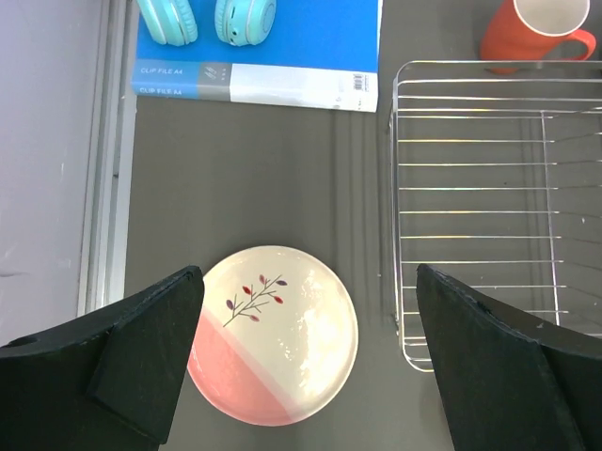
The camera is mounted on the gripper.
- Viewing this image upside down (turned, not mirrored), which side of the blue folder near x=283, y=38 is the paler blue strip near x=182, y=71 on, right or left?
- Right.
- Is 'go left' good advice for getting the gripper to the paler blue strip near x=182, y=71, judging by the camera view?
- Yes.
